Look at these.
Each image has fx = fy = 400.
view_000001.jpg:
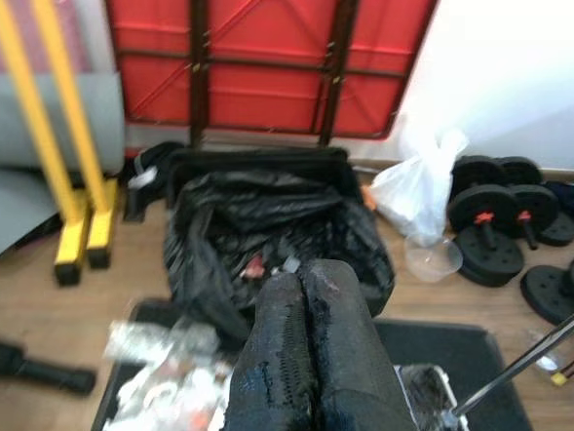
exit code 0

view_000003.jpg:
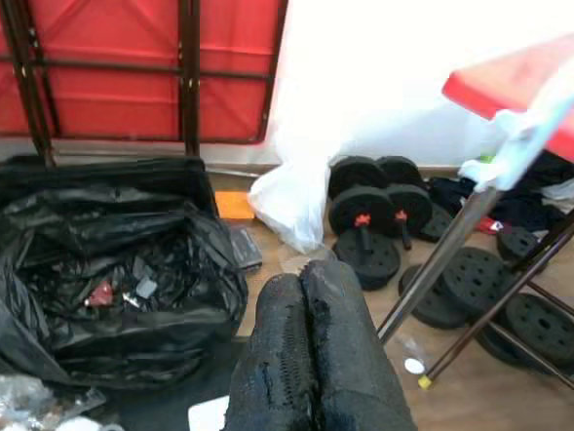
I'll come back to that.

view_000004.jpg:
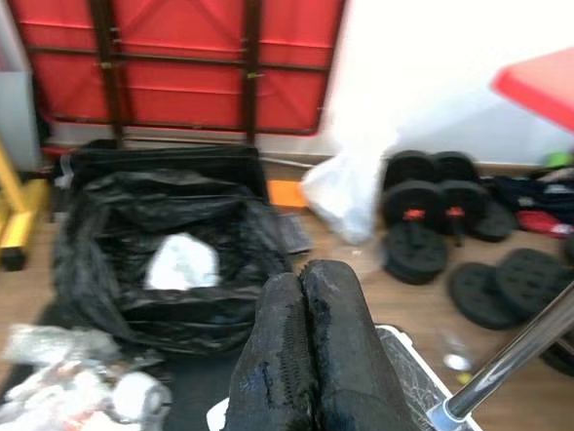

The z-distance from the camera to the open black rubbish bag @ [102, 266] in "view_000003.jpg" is 35.1in.
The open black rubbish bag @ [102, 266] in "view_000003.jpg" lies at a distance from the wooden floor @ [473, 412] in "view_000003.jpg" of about 36.7in.
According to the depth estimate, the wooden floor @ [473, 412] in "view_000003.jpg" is 36.9in from the camera.
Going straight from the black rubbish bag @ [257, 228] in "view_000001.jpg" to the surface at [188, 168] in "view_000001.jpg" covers 8.7in.
